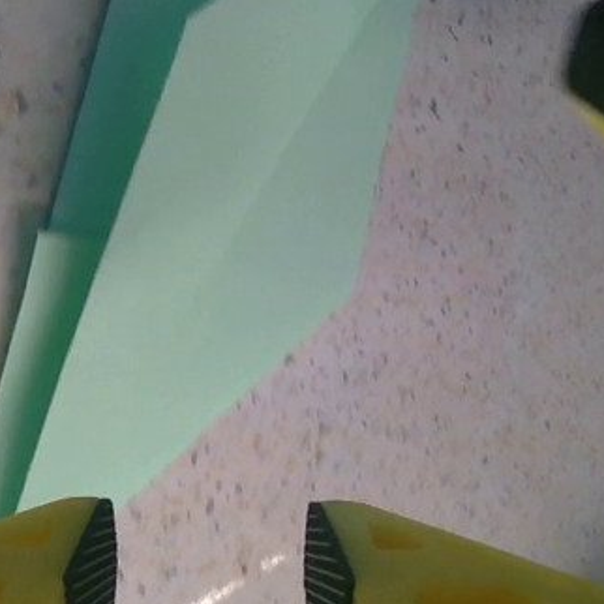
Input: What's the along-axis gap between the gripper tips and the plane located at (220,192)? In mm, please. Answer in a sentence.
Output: The plane located at (220,192) lies ahead of the gripper tips, along the gripper axis, by 90 millimeters.
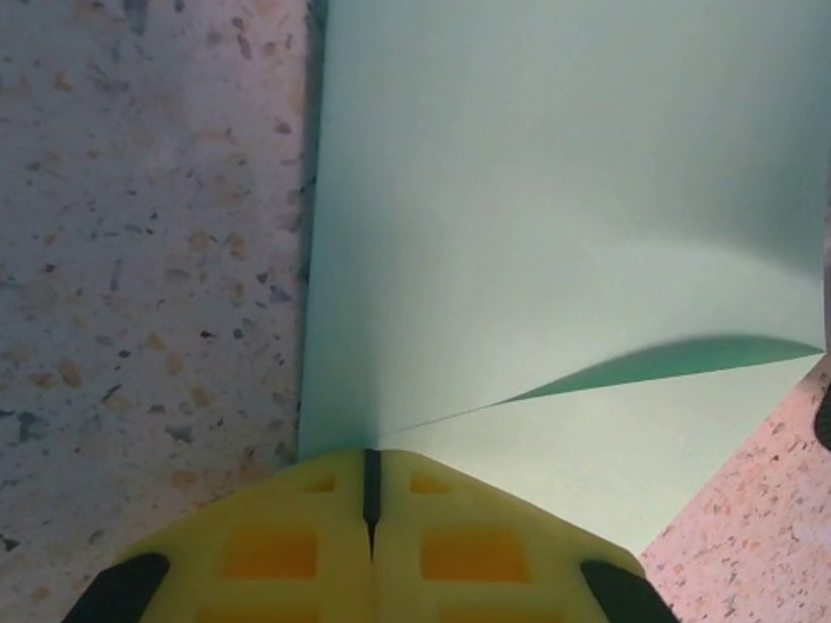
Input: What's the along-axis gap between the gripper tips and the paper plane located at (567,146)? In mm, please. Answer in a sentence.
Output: The paper plane located at (567,146) lies ahead of the gripper tips, along the gripper axis, by 22 millimeters.
